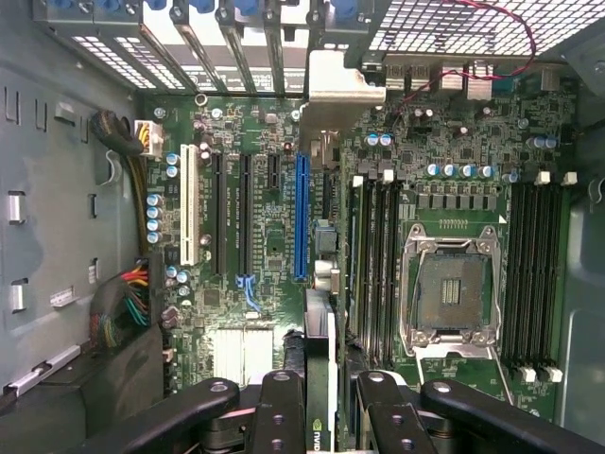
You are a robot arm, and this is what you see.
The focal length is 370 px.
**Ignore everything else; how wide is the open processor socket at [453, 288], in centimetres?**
7.5 cm, roughly.

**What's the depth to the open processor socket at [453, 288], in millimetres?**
About 284 mm from the camera.

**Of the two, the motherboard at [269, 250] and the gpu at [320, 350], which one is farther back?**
The motherboard sits farther back.

